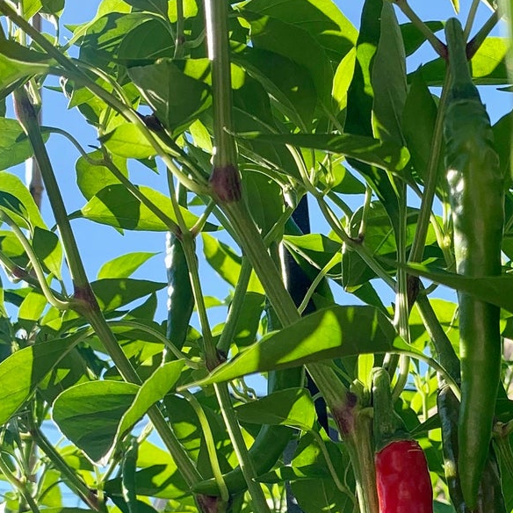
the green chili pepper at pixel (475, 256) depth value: 483 millimeters
